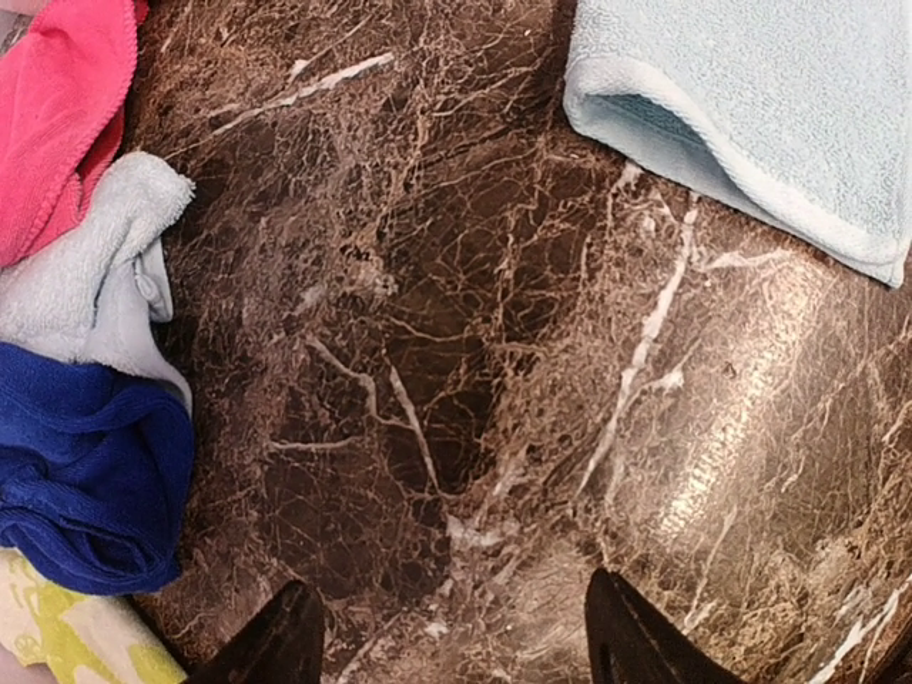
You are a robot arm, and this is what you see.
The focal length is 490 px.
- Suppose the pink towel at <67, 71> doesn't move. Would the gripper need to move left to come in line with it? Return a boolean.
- true
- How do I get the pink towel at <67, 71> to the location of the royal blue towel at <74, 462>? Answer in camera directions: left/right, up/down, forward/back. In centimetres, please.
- 2 centimetres to the right, then 17 centimetres down, then 1 centimetre forward
